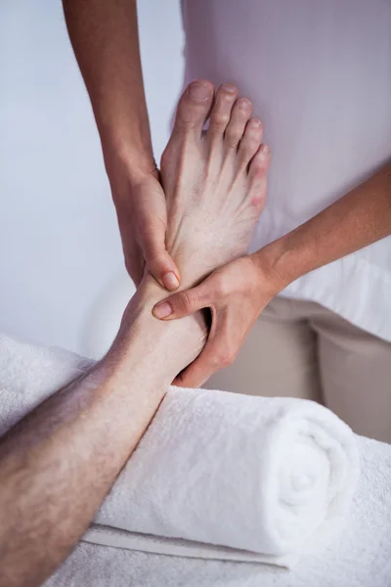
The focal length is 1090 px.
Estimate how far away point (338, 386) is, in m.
1.447
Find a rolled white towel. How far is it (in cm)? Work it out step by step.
Pixel: (237, 472)
Edges: (115, 483), (358, 464)
Size in pixels = sqrt((358 - 115)^2 + (483 - 464)^2) = 244 px
Physical size ≈ 24.0 cm
Depth = focal length * physical size / size in pixels = 1090 * 24.0 / 244 = 107.2 cm
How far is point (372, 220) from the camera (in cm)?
127.5
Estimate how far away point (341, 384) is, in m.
1.440
